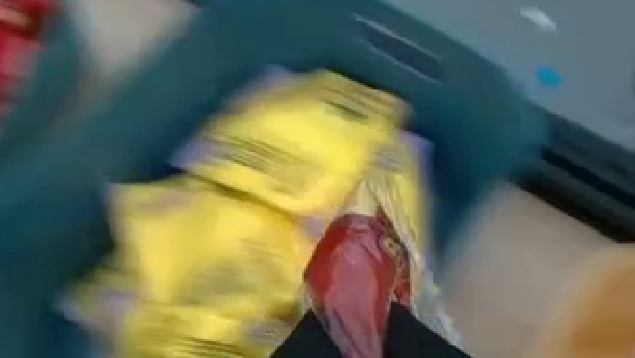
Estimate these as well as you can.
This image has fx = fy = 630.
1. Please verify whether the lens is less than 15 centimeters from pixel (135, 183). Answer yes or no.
no
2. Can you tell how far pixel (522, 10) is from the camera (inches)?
56.4 inches
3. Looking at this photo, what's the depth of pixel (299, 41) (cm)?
29.1 centimeters
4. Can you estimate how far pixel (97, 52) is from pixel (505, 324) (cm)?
26.0 centimeters
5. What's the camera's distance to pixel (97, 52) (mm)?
353 millimeters
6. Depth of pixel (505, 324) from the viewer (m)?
0.270 meters
